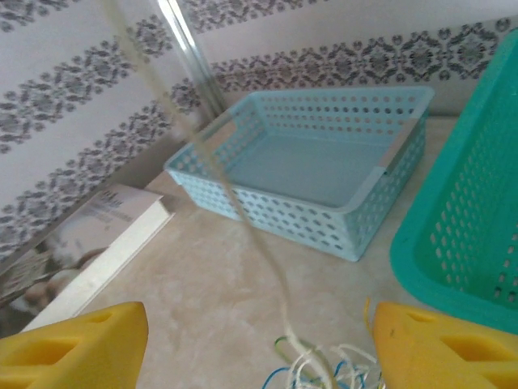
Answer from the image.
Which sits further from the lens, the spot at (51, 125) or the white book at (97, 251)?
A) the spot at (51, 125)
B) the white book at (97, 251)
A) the spot at (51, 125)

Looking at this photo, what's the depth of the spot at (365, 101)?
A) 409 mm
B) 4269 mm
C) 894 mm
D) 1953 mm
A) 409 mm

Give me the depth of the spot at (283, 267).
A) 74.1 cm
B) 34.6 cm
B) 34.6 cm

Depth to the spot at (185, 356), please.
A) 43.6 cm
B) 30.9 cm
B) 30.9 cm

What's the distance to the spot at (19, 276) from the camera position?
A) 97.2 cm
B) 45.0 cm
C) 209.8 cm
B) 45.0 cm

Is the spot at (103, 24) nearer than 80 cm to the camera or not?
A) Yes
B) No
A) Yes

